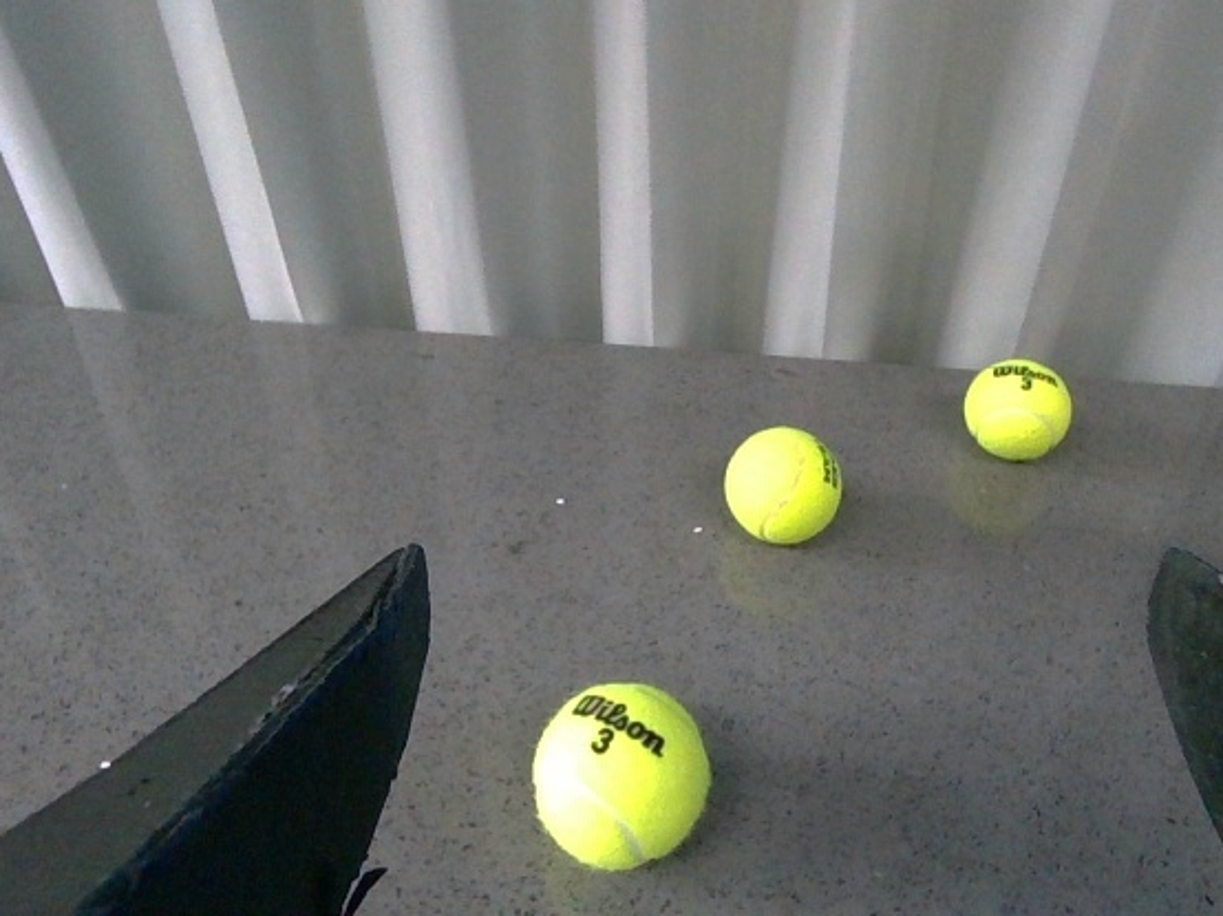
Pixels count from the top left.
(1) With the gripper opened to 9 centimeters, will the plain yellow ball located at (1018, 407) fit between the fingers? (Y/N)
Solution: Y
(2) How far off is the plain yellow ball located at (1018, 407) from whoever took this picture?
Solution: 57.8 centimeters
